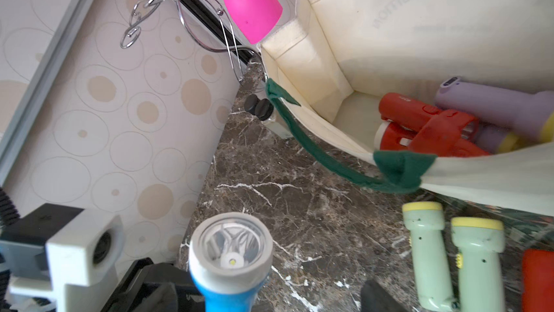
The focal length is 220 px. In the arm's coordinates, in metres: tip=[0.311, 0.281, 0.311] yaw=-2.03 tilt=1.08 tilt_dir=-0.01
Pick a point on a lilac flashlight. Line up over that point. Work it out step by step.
Lilac flashlight: at (498, 106)
Where the gripper would land: (407, 288)
Offset right in the image ≈ 0.144 m
Offset up in the image ≈ 0.173 m
Image right, in the arm's axes = (cos(yaw), sin(yaw)) = (cos(-2.03), sin(-2.03)) = (-0.443, -0.896)
Image up, in the arm's axes = (-sin(yaw), cos(yaw)) = (0.896, -0.443)
Move = offset right × image right + offset up × image up = 0.144 × (-0.443, -0.896) + 0.173 × (0.896, -0.443) = (0.091, -0.206) m
Goal = tip + move = (0.311, 0.281) + (0.091, -0.206) = (0.402, 0.075) m
Length of the move = √(0.091² + (-0.206)²) = 0.225 m
Lined up before the move (within 0.02 m)? 0.225 ≥ 0.02, so no
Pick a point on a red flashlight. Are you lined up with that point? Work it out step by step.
Red flashlight: at (431, 127)
Where the gripper would land: (407, 288)
Offset right in the image ≈ 0.080 m
Offset up in the image ≈ 0.150 m
Image right, in the arm's axes = (cos(yaw), sin(yaw)) = (cos(-2.03), sin(-2.03)) = (-0.443, -0.896)
Image up, in the arm's axes = (-sin(yaw), cos(yaw)) = (0.896, -0.443)
Move = offset right × image right + offset up × image up = 0.080 × (-0.443, -0.896) + 0.150 × (0.896, -0.443) = (0.099, -0.138) m
Goal = tip + move = (0.311, 0.281) + (0.099, -0.138) = (0.410, 0.143) m
Length of the move = √(0.099² + (-0.138)²) = 0.170 m
Lined up (within 0.02 m)? 0.170 ≥ 0.02, so no
